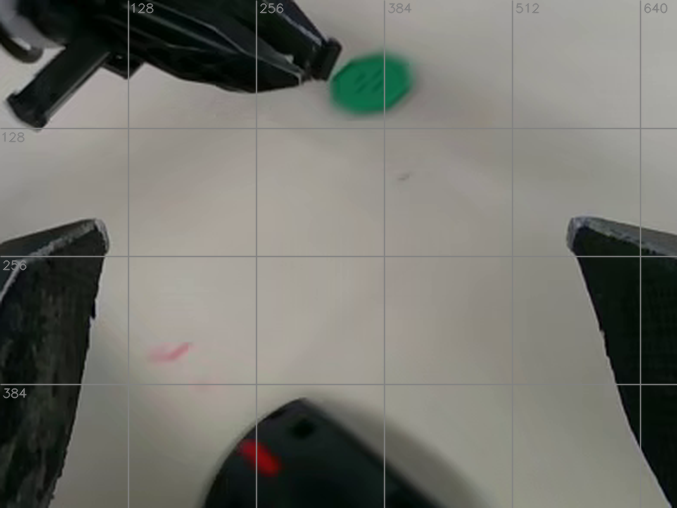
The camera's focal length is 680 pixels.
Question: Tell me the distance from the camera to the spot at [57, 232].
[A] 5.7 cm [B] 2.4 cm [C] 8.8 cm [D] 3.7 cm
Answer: C

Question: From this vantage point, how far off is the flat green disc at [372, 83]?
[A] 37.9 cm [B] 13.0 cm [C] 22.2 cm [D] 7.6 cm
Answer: A

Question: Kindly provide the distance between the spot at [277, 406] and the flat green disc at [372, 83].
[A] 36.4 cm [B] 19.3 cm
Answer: B

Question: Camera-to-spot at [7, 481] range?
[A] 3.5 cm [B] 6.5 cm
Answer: B

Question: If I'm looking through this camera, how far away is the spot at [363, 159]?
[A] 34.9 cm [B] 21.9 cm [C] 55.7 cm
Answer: A

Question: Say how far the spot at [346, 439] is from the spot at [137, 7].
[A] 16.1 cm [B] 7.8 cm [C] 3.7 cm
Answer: A

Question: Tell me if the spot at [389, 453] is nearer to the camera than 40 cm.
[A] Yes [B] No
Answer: A

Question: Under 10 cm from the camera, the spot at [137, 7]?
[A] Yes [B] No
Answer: B

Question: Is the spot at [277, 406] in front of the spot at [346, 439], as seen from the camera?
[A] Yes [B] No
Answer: B

